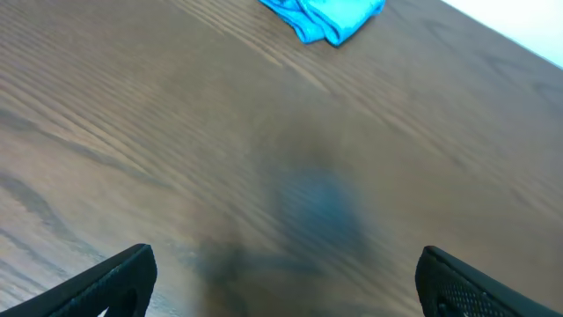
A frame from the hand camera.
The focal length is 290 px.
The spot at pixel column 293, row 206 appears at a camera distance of 25.2 cm.
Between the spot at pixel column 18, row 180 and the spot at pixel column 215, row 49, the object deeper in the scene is the spot at pixel column 215, row 49.
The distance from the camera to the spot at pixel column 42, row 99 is 23.5 cm.
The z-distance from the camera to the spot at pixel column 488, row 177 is 33.2 cm.
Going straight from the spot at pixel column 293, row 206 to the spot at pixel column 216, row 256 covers 7.6 cm.
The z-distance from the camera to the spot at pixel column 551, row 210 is 33.6 cm.
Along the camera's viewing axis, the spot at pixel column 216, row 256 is 21.7 cm out.
